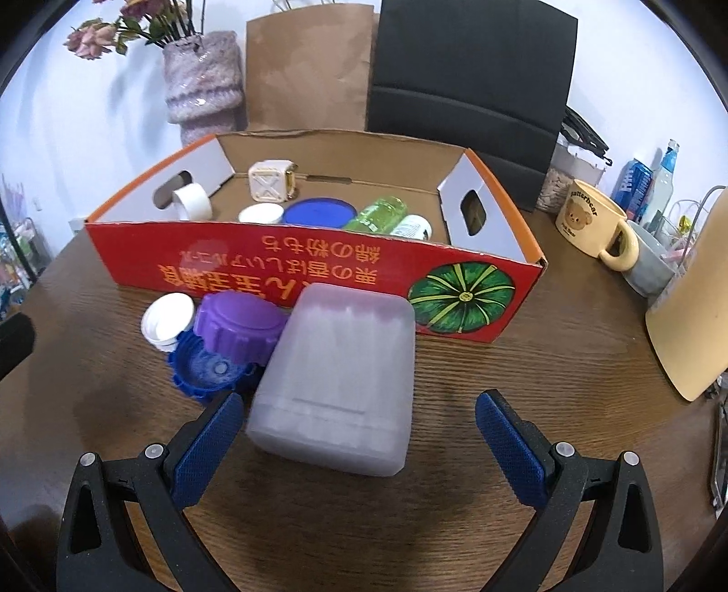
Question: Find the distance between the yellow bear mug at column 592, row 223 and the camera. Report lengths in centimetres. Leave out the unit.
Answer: 25.0

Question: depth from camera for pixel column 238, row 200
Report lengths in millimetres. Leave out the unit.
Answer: 281

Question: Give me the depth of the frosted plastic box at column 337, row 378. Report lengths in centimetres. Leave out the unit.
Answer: 10.6

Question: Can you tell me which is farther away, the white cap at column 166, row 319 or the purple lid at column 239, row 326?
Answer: white cap

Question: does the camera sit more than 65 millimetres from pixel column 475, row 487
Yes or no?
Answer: Yes

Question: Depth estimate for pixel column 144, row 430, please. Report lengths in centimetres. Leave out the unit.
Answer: 11.3

